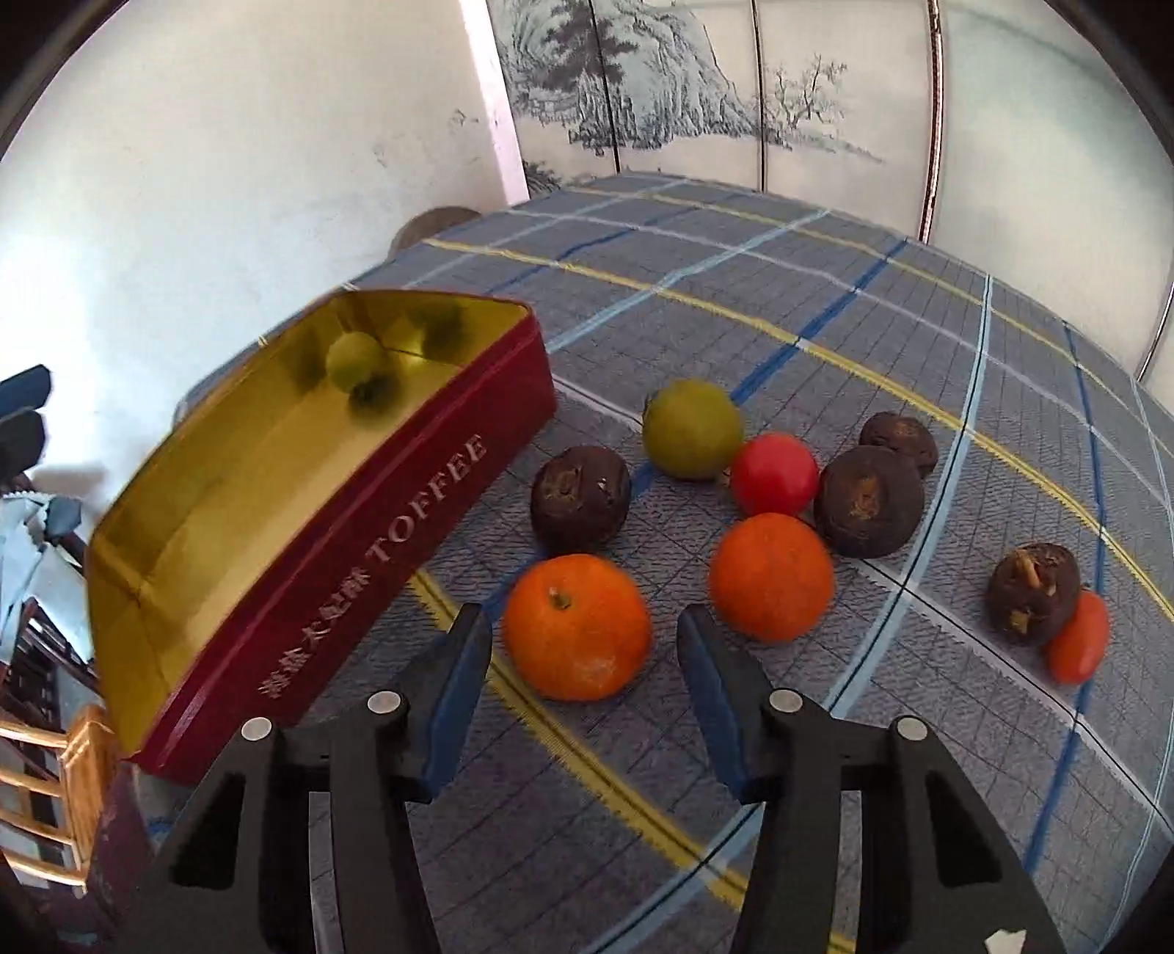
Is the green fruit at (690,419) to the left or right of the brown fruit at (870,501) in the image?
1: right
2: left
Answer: 2
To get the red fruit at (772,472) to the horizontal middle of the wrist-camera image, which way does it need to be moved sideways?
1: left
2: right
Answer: 1
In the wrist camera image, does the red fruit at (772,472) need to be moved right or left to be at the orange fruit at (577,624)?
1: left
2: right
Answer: 1
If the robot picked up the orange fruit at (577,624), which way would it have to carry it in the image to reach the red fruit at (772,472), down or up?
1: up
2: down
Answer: 1
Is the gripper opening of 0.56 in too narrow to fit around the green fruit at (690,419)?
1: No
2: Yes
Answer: 2
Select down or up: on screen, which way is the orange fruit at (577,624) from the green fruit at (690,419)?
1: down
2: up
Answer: 1
